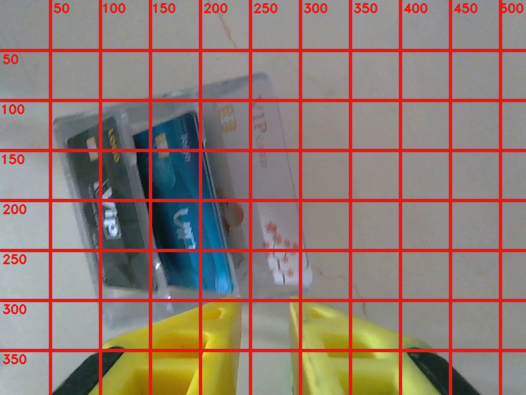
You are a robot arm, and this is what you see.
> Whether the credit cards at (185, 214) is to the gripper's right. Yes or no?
no
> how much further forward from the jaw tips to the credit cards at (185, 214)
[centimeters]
Close to 6.4 centimetres.
